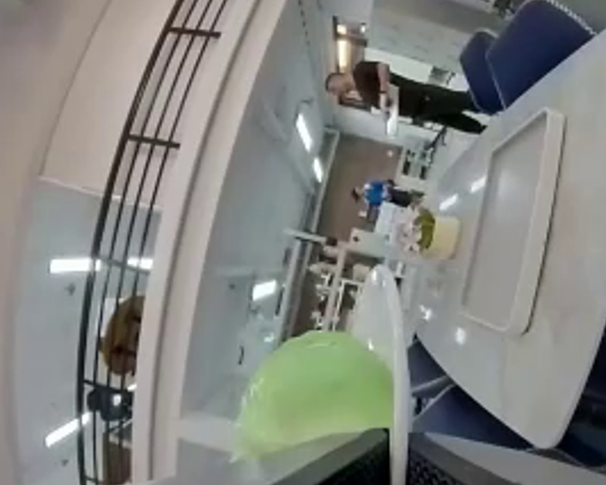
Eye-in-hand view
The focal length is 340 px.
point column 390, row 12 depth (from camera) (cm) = 356
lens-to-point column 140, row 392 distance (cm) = 314
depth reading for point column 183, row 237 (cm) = 327
